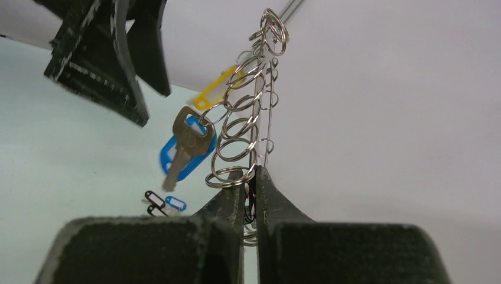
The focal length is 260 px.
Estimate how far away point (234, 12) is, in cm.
78.1
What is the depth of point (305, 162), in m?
0.762
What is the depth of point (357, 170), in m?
0.655
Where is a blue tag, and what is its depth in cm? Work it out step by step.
Pixel: (178, 204)
Opposite edges: (165, 198), (185, 208)
Size in pixels = sqrt((185 - 165)^2 + (208 - 198)^2) = 22 px
Physical size: about 4.8 cm
Depth = focal length * physical size / size in pixels = 260 * 4.8 / 22 = 56.7 cm
